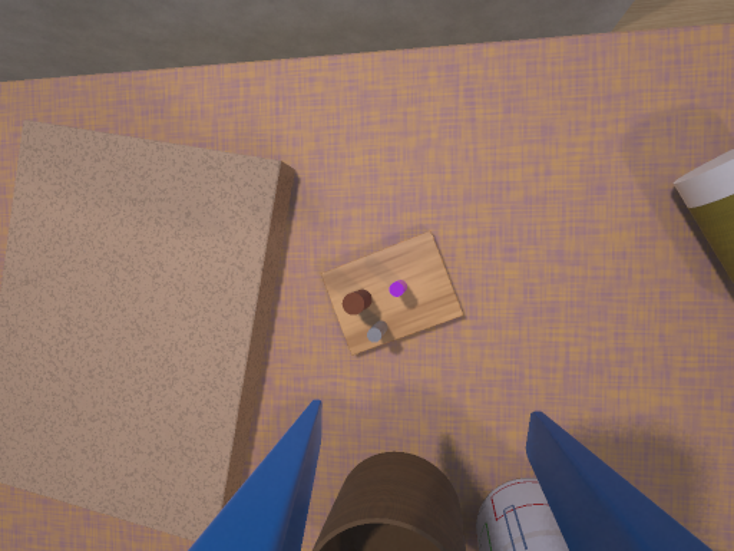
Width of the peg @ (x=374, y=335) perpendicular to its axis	0.008 m
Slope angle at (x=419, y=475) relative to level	89°
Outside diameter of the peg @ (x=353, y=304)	0.012 m
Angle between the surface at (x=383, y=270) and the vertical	90°
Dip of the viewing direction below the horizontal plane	81°
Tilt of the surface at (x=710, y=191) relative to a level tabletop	62°
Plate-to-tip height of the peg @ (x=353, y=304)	0.031 m
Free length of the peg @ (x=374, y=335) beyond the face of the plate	0.031 m
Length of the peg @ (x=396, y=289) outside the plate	0.029 m
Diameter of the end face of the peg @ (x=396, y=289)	0.008 m
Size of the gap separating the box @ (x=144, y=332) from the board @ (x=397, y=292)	0.031 m
